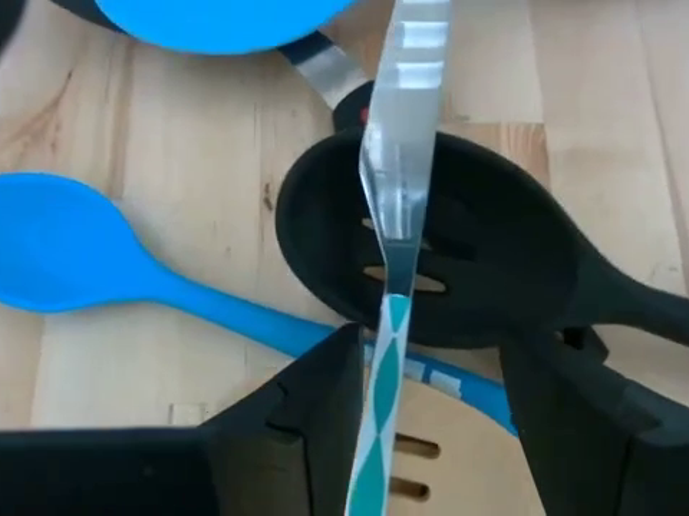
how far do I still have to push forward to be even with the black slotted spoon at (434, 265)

0.031 m

